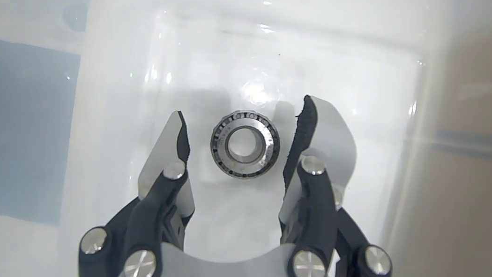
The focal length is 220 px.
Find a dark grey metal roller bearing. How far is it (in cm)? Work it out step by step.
Location: (245, 141)
Edges: (211, 144), (279, 144)
Size in pixels = 279 - 211 = 68 px
True size ~ 3.9 cm
Depth = focal length * true size / size in pixels = 220 * 3.9 / 68 = 12.6 cm
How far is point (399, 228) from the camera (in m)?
0.135
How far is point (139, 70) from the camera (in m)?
0.134
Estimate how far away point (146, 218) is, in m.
0.069
